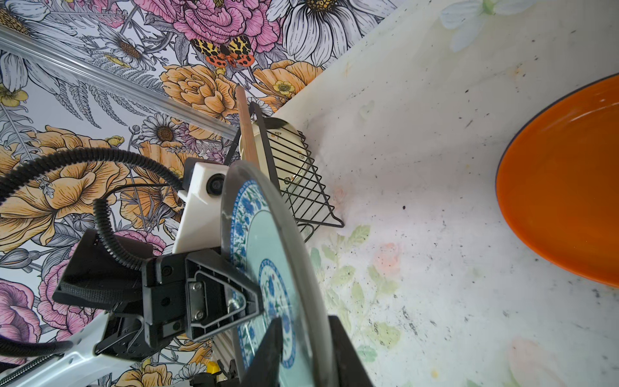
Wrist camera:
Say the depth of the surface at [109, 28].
0.533 metres.

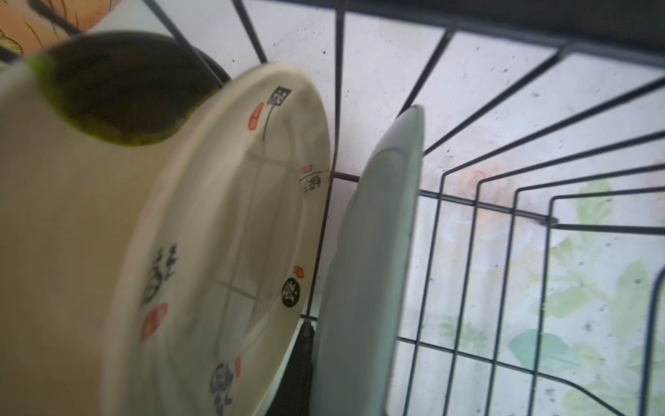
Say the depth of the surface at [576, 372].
0.192 metres.

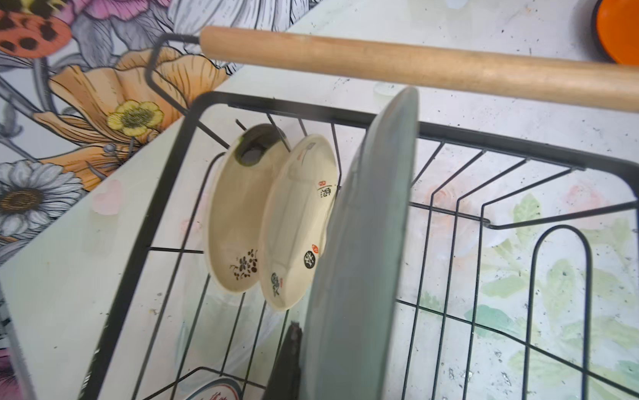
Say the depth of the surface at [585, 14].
0.330 metres.

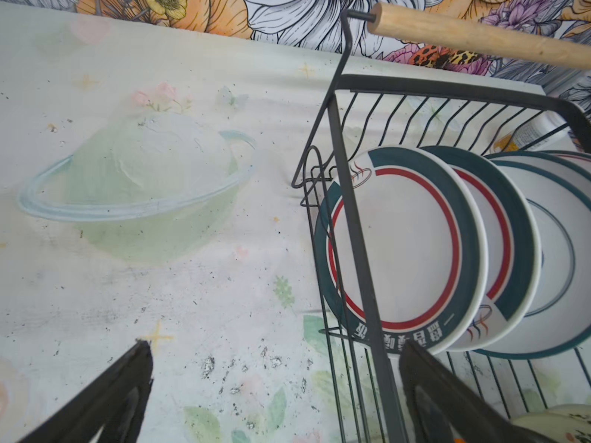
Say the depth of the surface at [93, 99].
0.307 metres.

